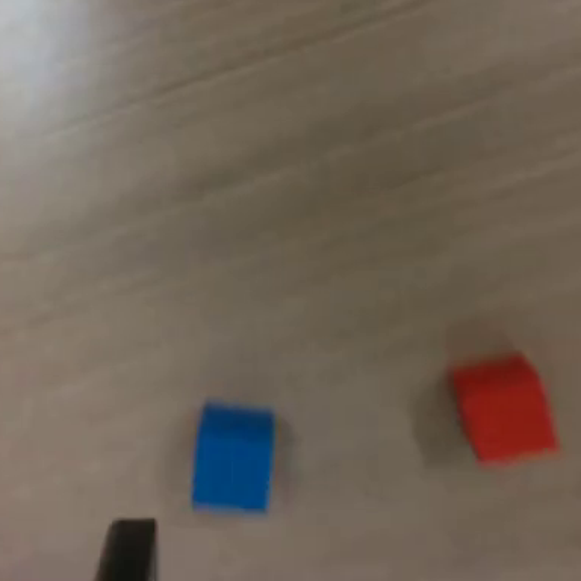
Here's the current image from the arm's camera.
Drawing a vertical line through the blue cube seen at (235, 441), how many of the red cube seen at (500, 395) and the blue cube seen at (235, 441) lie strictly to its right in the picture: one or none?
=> one
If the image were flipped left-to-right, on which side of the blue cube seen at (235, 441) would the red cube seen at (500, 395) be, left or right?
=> left
